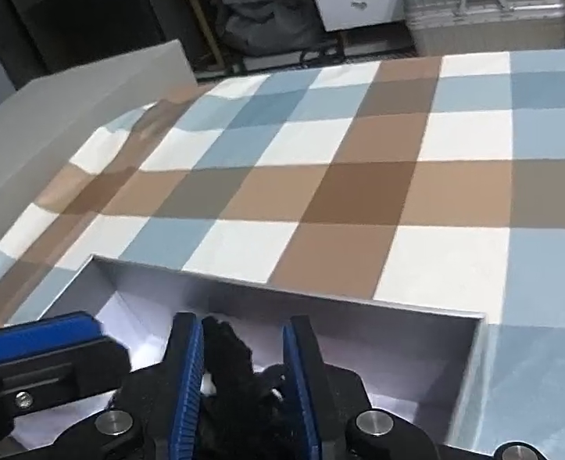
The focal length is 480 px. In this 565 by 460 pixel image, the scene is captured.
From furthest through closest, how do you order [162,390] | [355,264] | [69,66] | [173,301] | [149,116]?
[69,66]
[149,116]
[355,264]
[173,301]
[162,390]

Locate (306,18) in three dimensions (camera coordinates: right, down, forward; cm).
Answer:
(10.3, -80.5, 172.1)

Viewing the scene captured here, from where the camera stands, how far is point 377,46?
1592mm

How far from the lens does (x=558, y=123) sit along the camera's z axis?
0.938 feet

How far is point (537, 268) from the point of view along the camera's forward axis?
210 mm

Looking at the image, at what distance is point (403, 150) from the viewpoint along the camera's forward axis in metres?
0.320

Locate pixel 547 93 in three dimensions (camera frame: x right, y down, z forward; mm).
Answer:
(202, -99, 315)

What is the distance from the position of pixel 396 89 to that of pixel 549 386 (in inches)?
11.44

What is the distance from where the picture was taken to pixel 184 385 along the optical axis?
0.291 feet

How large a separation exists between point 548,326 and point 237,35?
72.86 inches

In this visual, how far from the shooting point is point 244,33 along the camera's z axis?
180.5 centimetres

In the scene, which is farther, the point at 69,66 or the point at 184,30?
the point at 69,66

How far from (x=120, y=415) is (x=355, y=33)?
1759 mm

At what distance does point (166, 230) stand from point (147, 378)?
0.824 ft

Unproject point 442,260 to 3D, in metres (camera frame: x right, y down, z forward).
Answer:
(0.082, 0.016, 0.236)

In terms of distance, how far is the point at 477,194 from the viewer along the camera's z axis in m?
0.263

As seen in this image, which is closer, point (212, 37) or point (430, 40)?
point (430, 40)

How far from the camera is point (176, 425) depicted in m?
0.078

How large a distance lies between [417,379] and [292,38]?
1.756 metres

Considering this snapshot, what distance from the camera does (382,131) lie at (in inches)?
13.64

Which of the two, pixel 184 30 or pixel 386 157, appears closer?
pixel 386 157

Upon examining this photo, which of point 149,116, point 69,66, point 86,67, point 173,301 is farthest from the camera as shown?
point 69,66
